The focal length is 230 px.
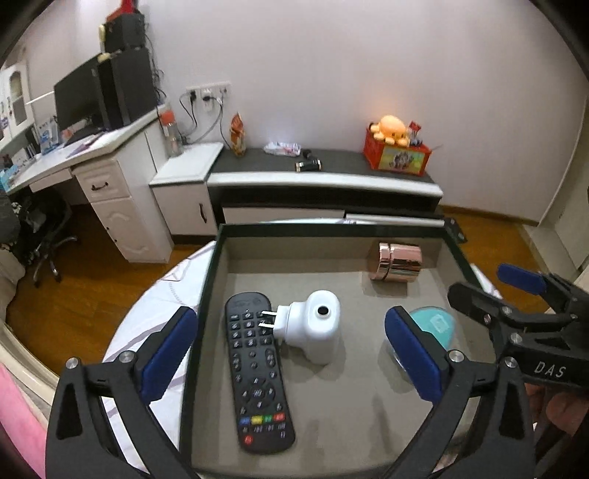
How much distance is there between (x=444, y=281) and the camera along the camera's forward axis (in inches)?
9.55

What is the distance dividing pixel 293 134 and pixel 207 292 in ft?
3.816

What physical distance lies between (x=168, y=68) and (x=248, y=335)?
132.1cm

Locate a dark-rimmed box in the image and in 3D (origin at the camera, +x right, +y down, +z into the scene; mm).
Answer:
[279,230], at (-10, -13, 246)

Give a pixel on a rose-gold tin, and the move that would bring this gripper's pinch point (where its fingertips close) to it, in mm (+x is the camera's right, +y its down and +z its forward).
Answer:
[395,261], offset (115, -14, 96)

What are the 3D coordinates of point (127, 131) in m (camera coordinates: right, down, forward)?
(-0.668, -0.459, 0.676)

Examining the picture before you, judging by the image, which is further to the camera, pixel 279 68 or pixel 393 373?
pixel 279 68

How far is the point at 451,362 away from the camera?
59 mm

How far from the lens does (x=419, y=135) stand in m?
1.105

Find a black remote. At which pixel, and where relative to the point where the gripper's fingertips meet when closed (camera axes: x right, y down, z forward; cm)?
(257, 376), offset (-2.6, 7.6, 3.3)

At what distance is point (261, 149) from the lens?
45.96 inches

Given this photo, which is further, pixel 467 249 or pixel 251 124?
pixel 467 249

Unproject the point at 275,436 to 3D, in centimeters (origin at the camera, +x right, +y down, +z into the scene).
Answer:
(-1.0, 15.0, 12.8)

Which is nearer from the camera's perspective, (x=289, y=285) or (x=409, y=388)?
(x=409, y=388)

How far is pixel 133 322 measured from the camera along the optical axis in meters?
0.207

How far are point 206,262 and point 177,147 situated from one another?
107.4 centimetres

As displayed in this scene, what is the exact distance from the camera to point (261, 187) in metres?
0.971

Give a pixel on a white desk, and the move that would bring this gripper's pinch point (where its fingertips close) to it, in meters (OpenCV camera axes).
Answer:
(103, 166), offset (-0.748, -0.342, 0.518)

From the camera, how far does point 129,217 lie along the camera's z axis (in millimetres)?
868

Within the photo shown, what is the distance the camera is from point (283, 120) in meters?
1.093

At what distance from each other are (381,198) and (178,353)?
109.8 cm

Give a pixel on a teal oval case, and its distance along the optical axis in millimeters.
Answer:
[436,325], 171 millimeters
